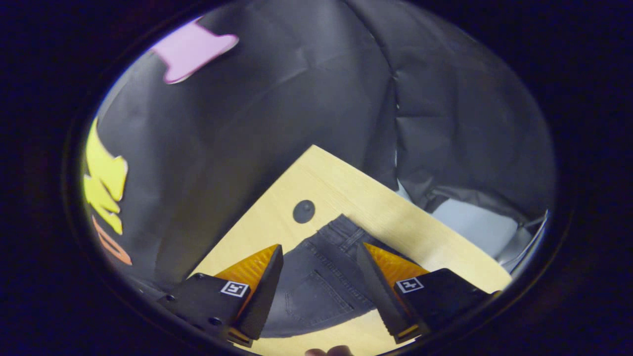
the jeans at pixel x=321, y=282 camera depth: 21 cm
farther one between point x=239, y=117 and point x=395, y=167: Point x=395, y=167
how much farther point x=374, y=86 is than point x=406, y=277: 33 cm
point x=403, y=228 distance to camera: 21 cm
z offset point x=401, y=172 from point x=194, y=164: 56 cm
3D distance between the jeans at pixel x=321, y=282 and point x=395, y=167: 82 cm
